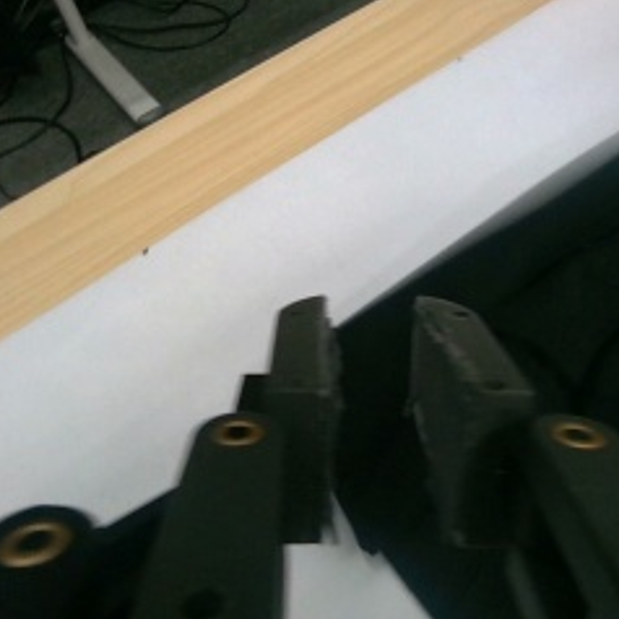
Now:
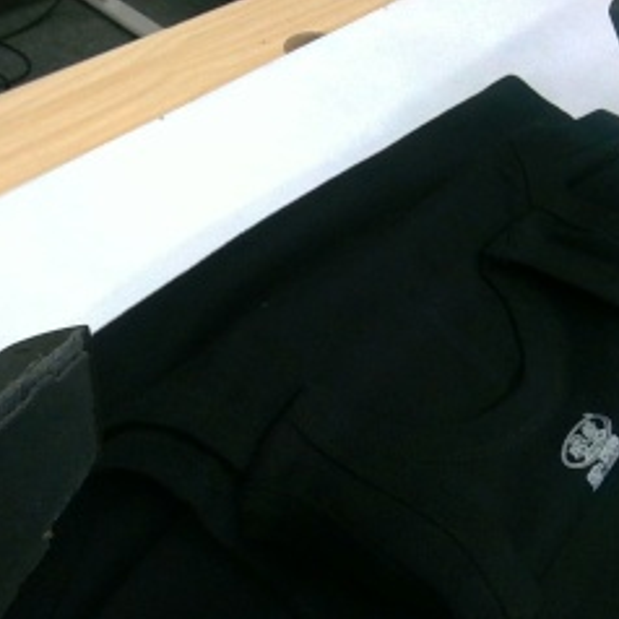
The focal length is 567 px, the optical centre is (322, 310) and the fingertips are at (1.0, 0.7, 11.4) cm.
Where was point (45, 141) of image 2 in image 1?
[348, 83]
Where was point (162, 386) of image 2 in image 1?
[512, 307]
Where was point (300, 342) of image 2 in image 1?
out of view
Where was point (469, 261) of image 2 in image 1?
out of view
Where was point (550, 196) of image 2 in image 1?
out of view
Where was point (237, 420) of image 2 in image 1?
[574, 340]
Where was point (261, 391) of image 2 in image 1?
[592, 319]
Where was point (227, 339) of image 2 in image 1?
[563, 271]
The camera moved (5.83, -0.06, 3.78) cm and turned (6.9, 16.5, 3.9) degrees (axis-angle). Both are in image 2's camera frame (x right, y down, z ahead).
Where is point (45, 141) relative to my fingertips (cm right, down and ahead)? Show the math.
Same point in image 1: (348, 83)
Lens distortion: small
With the camera's turn undone = (348, 83) rotated by (-6.9, -16.5, -3.9) degrees = (171, 158)
Shift in x = 171 − 45 = 126 px
Pixels from centre = 171 − 322 = -151 px
Depth = (focal length × move right − pixels from centre × move ahead) ÷ shift = (567 × 5.83 − (-151) × 3.78) ÷ 126 = (3305.61 − (-570.78)) ÷ 126 = 3876.39 ÷ 126 = 30.8 cm
Right of the camera ≈ -15.2 cm
Down from the camera ≈ -9.2 cm
Offset = (right, down, depth) − fingertips = (-15.2, -9.2, 30.8) − (1.0, 0.7, 11.4) = (-16.2, -9.9, 19.4) cm
Would the fingertips close on that exact spot? no
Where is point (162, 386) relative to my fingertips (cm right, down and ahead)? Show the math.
Same point in image 1: (512, 307)
Lens distortion: small
With the camera's turn undone = (512, 307) rotated by (-6.9, -16.5, -3.9) degrees = (344, 367)
Shift in x = 344 − 162 = 182 px
Pixels from centre = 344 − 322 = 22 px
Depth = (focal length × move right − pixels from centre × move ahead) ÷ shift = (567 × 5.83 − 22 × 3.78) ÷ 182 = (3305.61 − 83.16) ÷ 182 = 3222.45 ÷ 182 = 17.7 cm
Right of the camera = (x − centre x) × depth ÷ focal length = (162 − 322) × 17.7 ÷ 567 = -5.0 cm
Down from the camera = (y − centre y) × depth ÷ focal length = (386 − 310) × 17.7 ÷ 567 = 2.4 cm
Offset = (right, down, depth) − fingertips = (-5.0, 2.4, 17.7) − (1.0, 0.7, 11.4) = (-6.0, 1.7, 6.3) cm
Would the fingertips close on that exact spot? no
